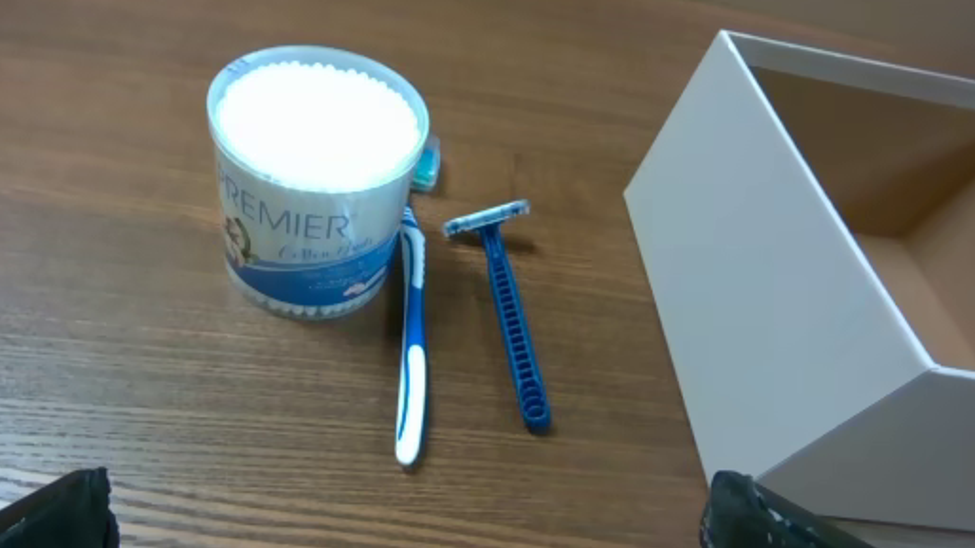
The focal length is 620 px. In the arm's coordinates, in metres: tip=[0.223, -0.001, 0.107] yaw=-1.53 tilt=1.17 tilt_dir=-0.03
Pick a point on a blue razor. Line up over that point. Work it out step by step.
Blue razor: at (509, 321)
Going straight down, the gripper lands: below the picture
Offset right in the picture ≈ 0.063 m
Offset up in the picture ≈ 0.126 m
Picture right, in the arm's axes = (cos(yaw), sin(yaw)) = (cos(-1.53), sin(-1.53)) = (0.041, -0.999)
Picture up, in the arm's axes = (-sin(yaw), cos(yaw)) = (0.999, 0.041)
Move = offset right · picture right + offset up · picture up = 0.063 · (0.041, -0.999) + 0.126 · (0.999, 0.041) = (0.128, -0.058) m
Target = tip + move = (0.223, -0.001) + (0.128, -0.058) = (0.351, -0.059) m
Length of the move = √(0.128² + (-0.058)²) = 0.141 m
Lined up before moving (within 0.02 m)? 0.141 ≥ 0.02, so no
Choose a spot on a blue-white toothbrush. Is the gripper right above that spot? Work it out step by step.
Blue-white toothbrush: at (410, 351)
Going straight down, the gripper lands: below the picture
Offset right in the picture ≈ 0.019 m
Offset up in the picture ≈ 0.102 m
Picture right, in the arm's axes = (cos(yaw), sin(yaw)) = (cos(-1.53), sin(-1.53)) = (0.041, -0.999)
Picture up, in the arm's axes = (-sin(yaw), cos(yaw)) = (0.999, 0.041)
Move = offset right · picture right + offset up · picture up = 0.019 · (0.041, -0.999) + 0.102 · (0.999, 0.041) = (0.103, -0.015) m
Target = tip + move = (0.223, -0.001) + (0.103, -0.015) = (0.326, -0.016) m
Length of the move = √(0.103² + (-0.015)²) = 0.104 m
Lined up (within 0.02 m)? 0.104 ≥ 0.02, so no
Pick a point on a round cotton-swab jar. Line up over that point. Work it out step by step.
Round cotton-swab jar: at (315, 181)
Going straight down, the gripper lands: below the picture
Offset right in the picture ≈ -0.025 m
Offset up in the picture ≈ 0.121 m
Picture right, in the arm's axes = (cos(yaw), sin(yaw)) = (cos(-1.53), sin(-1.53)) = (0.041, -0.999)
Picture up, in the arm's axes = (-sin(yaw), cos(yaw)) = (0.999, 0.041)
Move = offset right · picture right + offset up · picture up = -0.025 · (0.041, -0.999) + 0.121 · (0.999, 0.041) = (0.120, 0.030) m
Target = tip + move = (0.223, -0.001) + (0.120, 0.030) = (0.343, 0.029) m
Length of the move = √(0.120² + 0.030²) = 0.124 m
Lined up before moving (within 0.02 m)? 0.124 ≥ 0.02, so no
